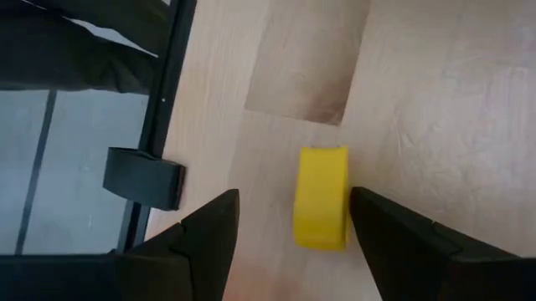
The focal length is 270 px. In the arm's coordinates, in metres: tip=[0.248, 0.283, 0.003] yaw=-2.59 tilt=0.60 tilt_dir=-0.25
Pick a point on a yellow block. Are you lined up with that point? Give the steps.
Yellow block: pixel (321, 198)
Where the gripper would land if lowered vertically: (295, 198)
Gap right in the image ≈ 0.013 m
Gap up in the image ≈ 0.002 m
Image right, in the arm's axes = (cos(yaw), sin(yaw)) = (cos(-2.59), sin(-2.59)) = (-0.852, -0.524)
Image up, in the arm's axes = (-sin(yaw), cos(yaw)) = (0.524, -0.852)
Move = gap right · image right + gap up · image up = 0.013 · (-0.852, -0.524) + 0.002 · (0.524, -0.852) = (-0.010, -0.009) m
Goal = tip + move = (0.248, 0.283) + (-0.010, -0.009) = (0.238, 0.274) m
Length of the move = √((-0.010)² + (-0.009)²) = 0.013 m
Lined up (within 0.02 m)? 0.013 < 0.02, so yes
